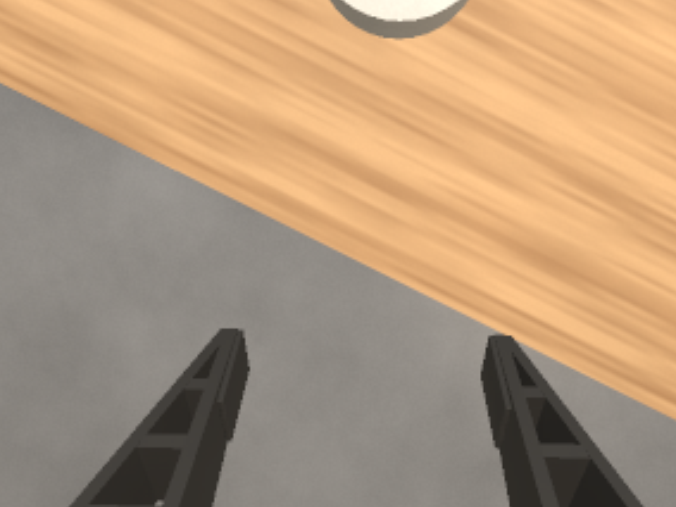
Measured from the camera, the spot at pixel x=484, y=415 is 0.183m away.
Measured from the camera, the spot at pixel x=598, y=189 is 0.169m away.
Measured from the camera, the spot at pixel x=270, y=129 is 0.176m away.
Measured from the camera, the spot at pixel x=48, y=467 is 0.200m away.
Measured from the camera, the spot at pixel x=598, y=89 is 0.165m away.
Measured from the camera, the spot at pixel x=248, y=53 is 0.173m away.
